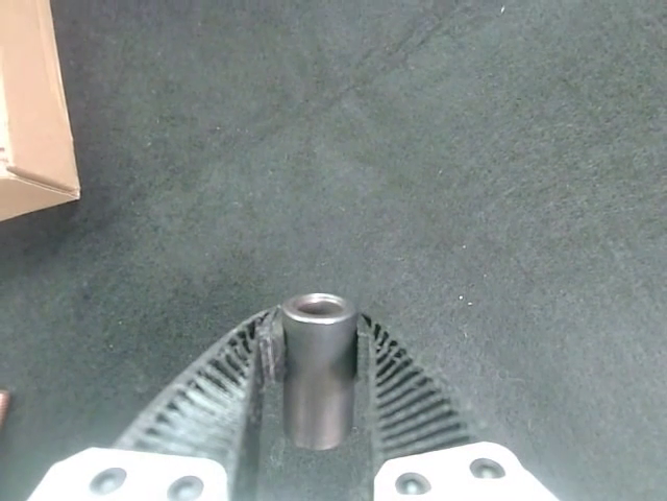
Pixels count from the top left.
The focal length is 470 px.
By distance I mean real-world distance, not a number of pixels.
**Please compute the straight-line distance between point (85, 50) and point (44, 45). No need to be exact. Don't use digits.**
two centimetres

**If you stretched a string from point (68, 56) straight to point (233, 84), how long would it be? No need to be exact. Don't use digits.**
nine centimetres

**Tell me how far into the scene point (77, 446) sits, measured from the camera. No need to be exact. Don't use digits.**
twenty-one centimetres

**What depth would a depth sensor at the camera report for point (277, 200)? No need to be exact. Don't use digits.**
twenty-one centimetres

**Is point (63, 318) less than 10 centimetres out from the lens? Return a boolean.**
false

**I'd like the distance from the camera to point (44, 45). No need to be exact. Don't use digits.**
twenty-two centimetres

**If you measured straight from point (277, 200) to point (77, 446) with a ruler, what would you get? No need to be exact. Don't use digits.**
fourteen centimetres

**Work out how far point (85, 50) is from the camera's viewpoint. No need to be exact. Don't use digits.**
twenty-three centimetres

